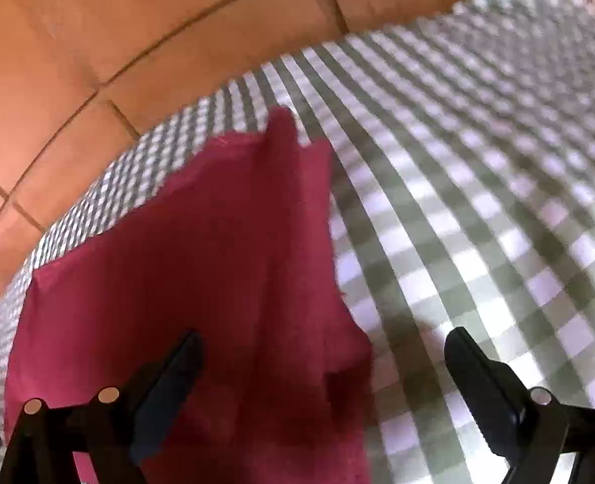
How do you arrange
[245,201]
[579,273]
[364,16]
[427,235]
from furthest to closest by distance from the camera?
[364,16], [245,201], [427,235], [579,273]

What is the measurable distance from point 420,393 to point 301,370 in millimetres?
55

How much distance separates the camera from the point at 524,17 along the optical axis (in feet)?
0.876

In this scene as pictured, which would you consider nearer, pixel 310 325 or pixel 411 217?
pixel 310 325

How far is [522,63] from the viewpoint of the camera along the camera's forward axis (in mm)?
231

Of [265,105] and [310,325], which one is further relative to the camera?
[265,105]

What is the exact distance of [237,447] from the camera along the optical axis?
4.80 inches

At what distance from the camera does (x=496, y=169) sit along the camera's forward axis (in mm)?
172

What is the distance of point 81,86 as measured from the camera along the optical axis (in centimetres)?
38.8

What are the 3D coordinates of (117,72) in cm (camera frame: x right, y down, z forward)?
(-30.4, -27.7, 39.1)

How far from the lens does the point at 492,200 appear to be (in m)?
0.159

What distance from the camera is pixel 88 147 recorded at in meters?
0.475

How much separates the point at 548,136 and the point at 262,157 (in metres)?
0.233

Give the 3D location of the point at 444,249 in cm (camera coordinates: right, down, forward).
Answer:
(7.9, 0.4, 15.5)

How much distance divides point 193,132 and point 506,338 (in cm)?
42.3

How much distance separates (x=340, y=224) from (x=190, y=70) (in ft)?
1.327

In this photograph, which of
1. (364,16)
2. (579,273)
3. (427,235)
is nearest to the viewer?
(579,273)

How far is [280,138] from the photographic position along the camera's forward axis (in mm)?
247

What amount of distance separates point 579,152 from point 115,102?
0.620 metres

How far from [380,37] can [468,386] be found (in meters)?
0.418

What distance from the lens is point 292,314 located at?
0.153 metres

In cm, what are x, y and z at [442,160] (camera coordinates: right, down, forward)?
(10.2, -5.8, 19.7)

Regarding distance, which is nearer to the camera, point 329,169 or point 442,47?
point 329,169
